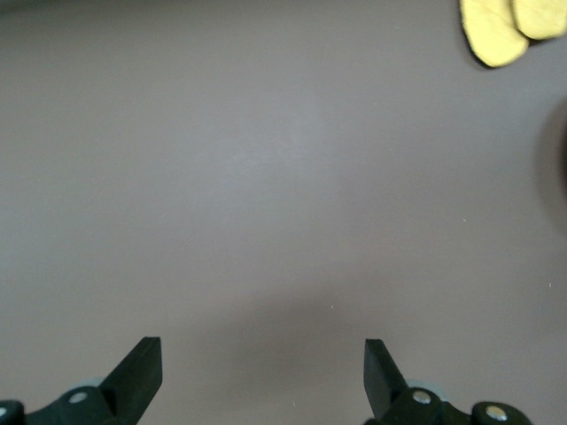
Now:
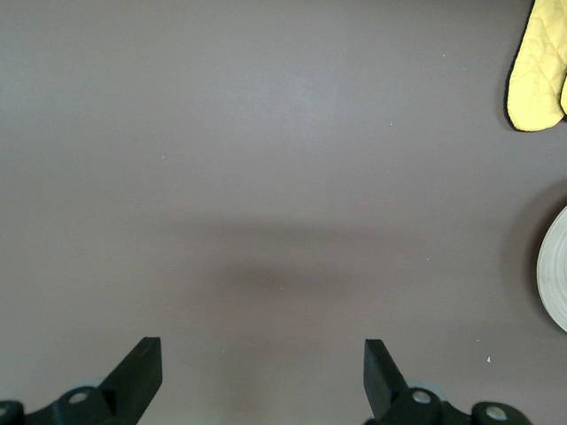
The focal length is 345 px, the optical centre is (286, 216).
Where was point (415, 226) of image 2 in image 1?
[438, 191]
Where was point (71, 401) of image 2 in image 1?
on the gripper
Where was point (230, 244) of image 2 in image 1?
[262, 279]
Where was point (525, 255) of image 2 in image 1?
[555, 180]
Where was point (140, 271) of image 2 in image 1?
[175, 345]
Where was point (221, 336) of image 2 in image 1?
[287, 386]
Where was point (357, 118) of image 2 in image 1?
[341, 108]
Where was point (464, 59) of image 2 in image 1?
[416, 24]
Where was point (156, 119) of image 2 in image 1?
[145, 178]
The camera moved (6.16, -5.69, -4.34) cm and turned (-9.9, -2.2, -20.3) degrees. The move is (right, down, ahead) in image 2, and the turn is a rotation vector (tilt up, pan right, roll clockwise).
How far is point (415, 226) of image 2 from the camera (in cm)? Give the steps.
In image 1: (438, 191)
Lens distortion: small
Without the rotation = (438, 191) rotated by (9.9, 2.2, 20.3) degrees = (466, 189)
Disparity in x = 466 - 415 = 51 px
Pixels from centre = 466 - 286 = 180 px
Depth = (focal length × move right - pixels from centre × move ahead) / disparity = (345 × 6.16 - 180 × (-4.34)) / 51 = (2125.2 - (-781.2)) / 51 = 2906.4 / 51 = 57.0 cm
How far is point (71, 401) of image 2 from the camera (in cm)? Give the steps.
In image 1: it moves with the camera, so can't triangulate
Depth by eye ≈ 10.1 cm
